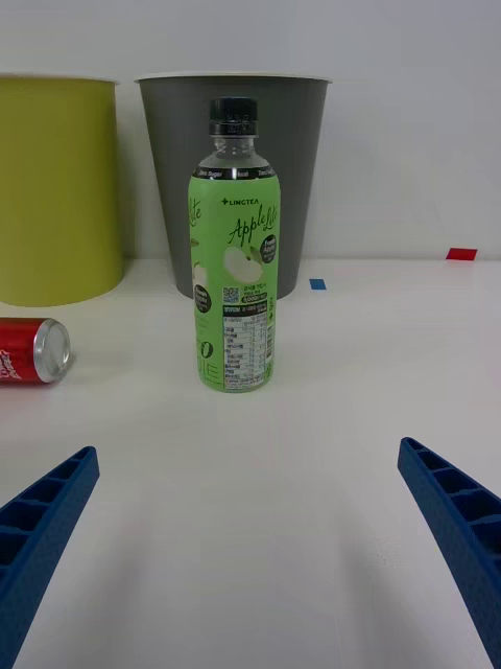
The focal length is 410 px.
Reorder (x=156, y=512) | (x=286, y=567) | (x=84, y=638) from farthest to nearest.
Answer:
(x=156, y=512)
(x=286, y=567)
(x=84, y=638)

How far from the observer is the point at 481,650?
17.6 cm

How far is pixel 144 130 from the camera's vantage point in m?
0.523

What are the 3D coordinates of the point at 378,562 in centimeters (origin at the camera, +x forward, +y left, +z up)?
(20.9, -6.7, -11.7)

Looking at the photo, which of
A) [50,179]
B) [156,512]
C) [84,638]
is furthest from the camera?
[50,179]

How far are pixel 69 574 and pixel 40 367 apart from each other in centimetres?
16.8

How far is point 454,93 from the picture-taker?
1.686ft

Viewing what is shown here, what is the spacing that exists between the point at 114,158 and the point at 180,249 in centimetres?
12.9

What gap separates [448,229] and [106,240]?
48.4cm

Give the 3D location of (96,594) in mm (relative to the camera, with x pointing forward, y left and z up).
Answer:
(194, 73, -124)

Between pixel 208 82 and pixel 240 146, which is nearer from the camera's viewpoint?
pixel 240 146

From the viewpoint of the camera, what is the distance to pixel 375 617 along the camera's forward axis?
0.611ft

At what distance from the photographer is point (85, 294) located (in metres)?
0.486

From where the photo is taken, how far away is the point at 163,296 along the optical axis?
1.648ft

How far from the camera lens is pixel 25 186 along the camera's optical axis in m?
0.400

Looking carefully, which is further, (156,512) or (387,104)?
(387,104)

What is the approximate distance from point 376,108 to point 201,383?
1.402 feet

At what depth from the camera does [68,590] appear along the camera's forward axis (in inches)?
7.68

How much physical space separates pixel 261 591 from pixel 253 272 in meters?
0.186

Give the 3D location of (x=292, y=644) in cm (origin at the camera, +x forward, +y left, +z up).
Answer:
(17.6, -1.9, -13.5)

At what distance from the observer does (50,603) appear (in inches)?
7.48

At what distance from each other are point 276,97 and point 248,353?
23.4 cm

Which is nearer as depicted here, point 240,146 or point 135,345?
point 240,146
